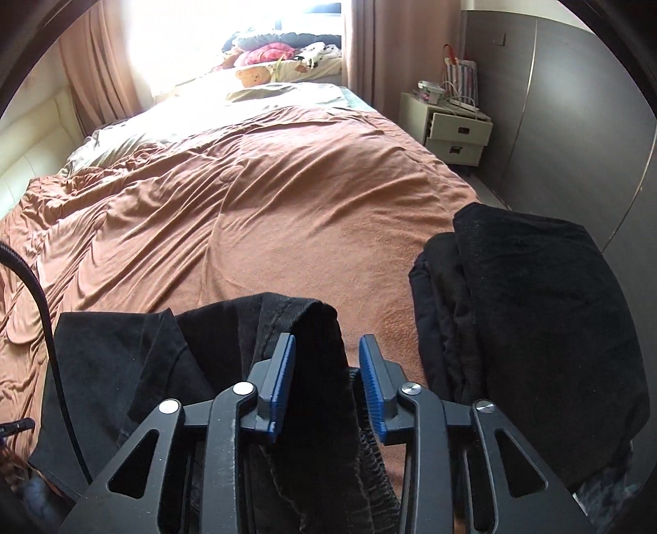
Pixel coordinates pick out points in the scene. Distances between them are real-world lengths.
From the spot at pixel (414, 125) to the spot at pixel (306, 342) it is 1.505 m.
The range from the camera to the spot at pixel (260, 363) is 0.090 m.
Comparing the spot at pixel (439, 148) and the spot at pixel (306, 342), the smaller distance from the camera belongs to the spot at pixel (306, 342).
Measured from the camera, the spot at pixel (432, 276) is 0.236 m away.
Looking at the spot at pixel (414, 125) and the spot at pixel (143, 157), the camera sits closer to the spot at pixel (143, 157).
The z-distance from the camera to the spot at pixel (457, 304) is 0.186 m.
